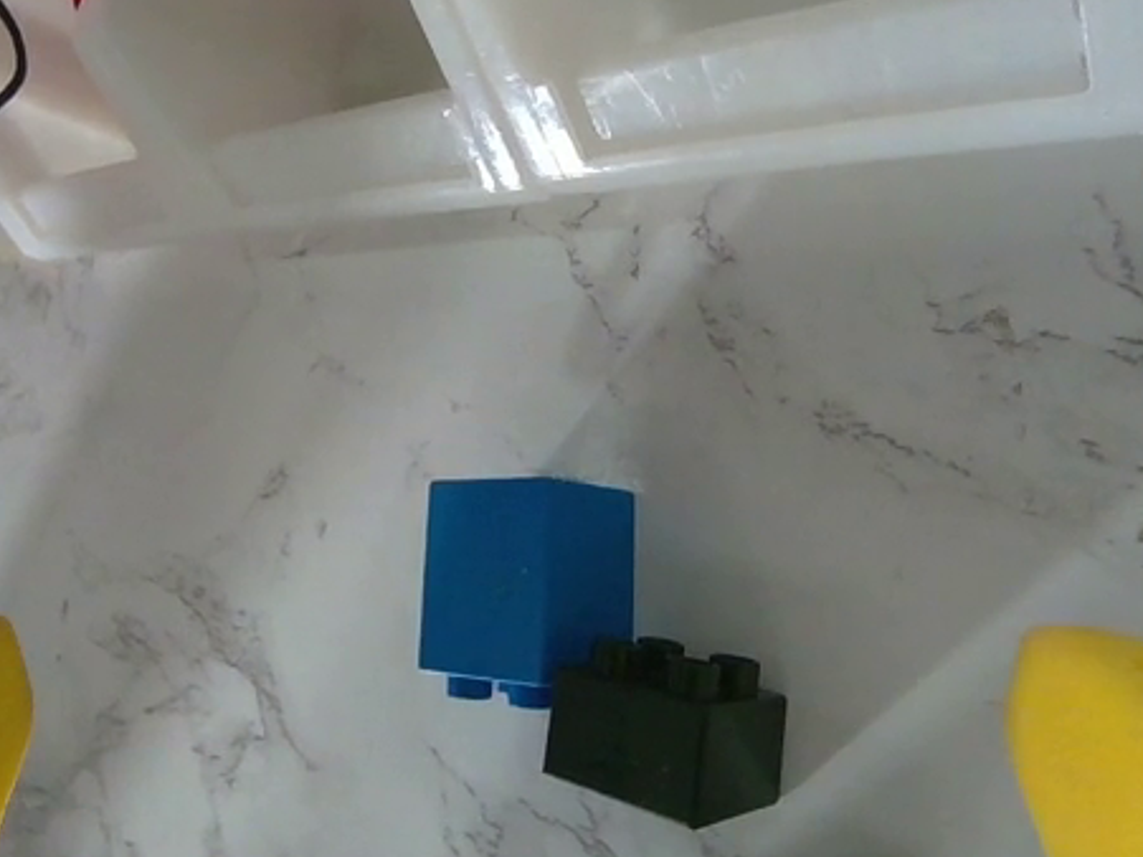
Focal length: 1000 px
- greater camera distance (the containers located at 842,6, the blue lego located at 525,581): blue lego
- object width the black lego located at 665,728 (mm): 26
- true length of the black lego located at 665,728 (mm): 43
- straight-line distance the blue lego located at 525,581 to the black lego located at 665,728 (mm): 38
